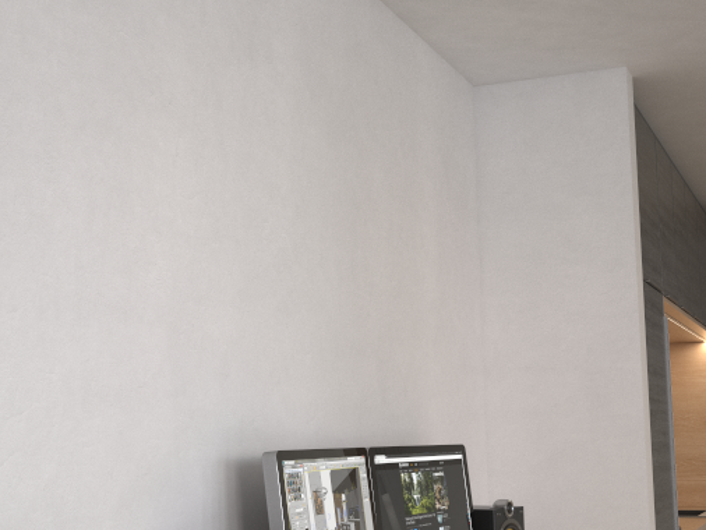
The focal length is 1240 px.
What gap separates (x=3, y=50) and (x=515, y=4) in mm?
2297

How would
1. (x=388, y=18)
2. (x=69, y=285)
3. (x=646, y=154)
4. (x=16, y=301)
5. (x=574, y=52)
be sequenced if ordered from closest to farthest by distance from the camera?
(x=16, y=301), (x=69, y=285), (x=388, y=18), (x=574, y=52), (x=646, y=154)

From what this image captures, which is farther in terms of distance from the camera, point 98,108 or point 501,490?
point 501,490

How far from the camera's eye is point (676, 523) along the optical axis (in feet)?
17.1

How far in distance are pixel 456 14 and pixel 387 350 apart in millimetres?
1169

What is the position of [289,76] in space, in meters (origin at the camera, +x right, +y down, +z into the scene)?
(-0.17, -0.50, 3.26)

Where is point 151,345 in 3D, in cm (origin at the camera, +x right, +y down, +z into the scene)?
(-41, 16, 250)

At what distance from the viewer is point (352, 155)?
3.65 m

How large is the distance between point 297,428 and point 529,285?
1885 mm

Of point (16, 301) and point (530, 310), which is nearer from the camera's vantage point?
point (16, 301)

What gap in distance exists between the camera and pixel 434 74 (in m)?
4.49

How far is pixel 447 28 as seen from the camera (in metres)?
4.27

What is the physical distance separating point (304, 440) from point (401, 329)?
85 centimetres

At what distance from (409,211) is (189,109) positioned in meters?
1.49

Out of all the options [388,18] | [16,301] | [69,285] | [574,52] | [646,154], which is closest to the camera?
[16,301]

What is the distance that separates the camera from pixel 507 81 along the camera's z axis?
4.92 m

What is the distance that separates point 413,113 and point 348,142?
0.66 meters

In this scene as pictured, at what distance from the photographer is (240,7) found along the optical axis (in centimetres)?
301

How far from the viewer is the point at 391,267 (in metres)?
3.90

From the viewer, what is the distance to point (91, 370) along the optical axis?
229 cm

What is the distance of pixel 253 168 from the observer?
3.01m

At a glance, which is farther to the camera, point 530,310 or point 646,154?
point 646,154

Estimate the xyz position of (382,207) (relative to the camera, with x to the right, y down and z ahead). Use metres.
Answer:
(0.09, -0.18, 3.86)
